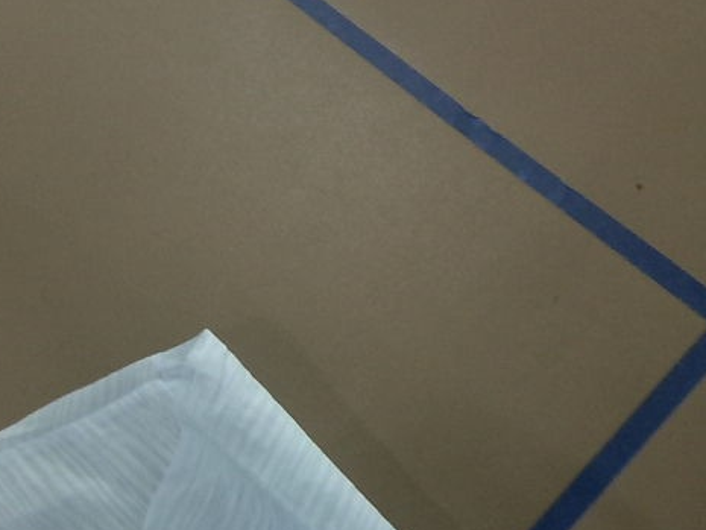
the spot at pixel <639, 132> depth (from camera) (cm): 28.1
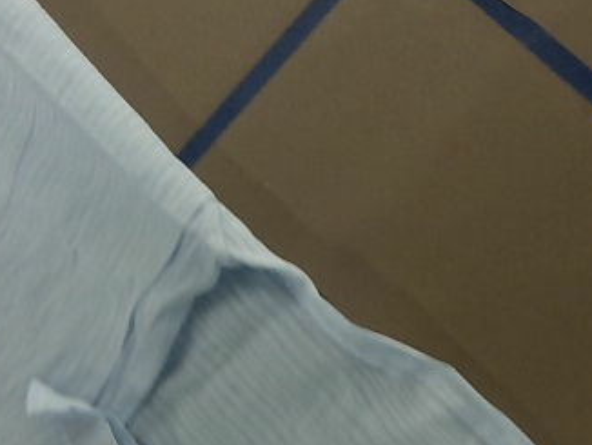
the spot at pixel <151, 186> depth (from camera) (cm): 37.1
